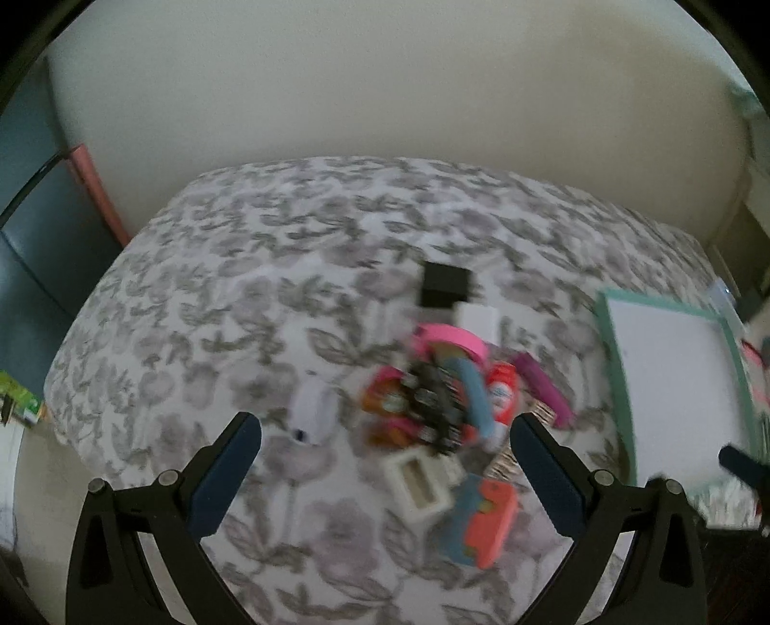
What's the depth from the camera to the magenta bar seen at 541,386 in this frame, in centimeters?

23.3

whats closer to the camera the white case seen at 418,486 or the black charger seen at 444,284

white case

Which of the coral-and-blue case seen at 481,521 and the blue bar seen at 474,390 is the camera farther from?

blue bar

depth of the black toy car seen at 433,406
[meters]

0.197

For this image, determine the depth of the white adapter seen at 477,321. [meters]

0.256

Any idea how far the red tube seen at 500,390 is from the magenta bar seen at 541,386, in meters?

0.045

